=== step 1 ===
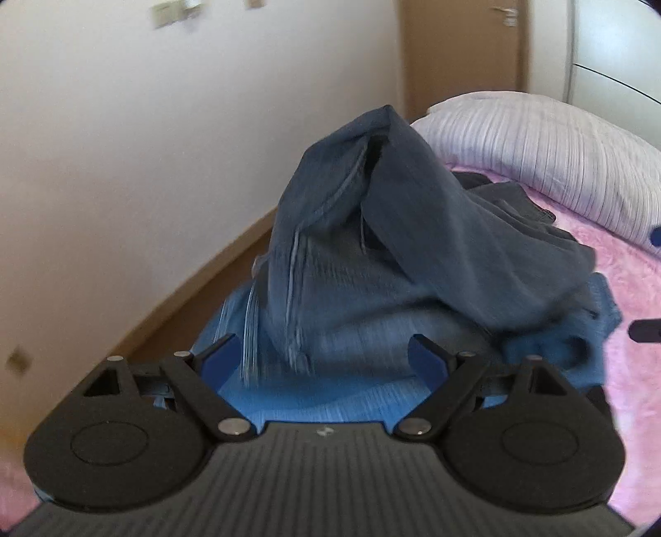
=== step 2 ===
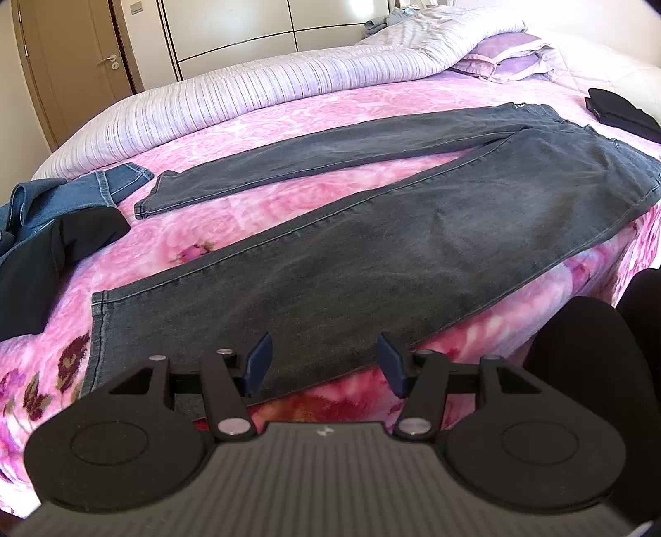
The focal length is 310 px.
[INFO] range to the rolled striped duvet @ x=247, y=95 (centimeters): 71.0
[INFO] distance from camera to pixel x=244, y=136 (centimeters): 61.9
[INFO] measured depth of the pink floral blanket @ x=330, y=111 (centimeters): 66.7
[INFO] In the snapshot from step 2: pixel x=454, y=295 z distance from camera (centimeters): 21.8
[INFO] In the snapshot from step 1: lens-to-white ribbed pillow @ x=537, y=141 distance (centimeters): 52.7
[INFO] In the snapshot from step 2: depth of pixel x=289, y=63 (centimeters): 75.6
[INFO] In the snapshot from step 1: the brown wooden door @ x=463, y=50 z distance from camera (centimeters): 154.3
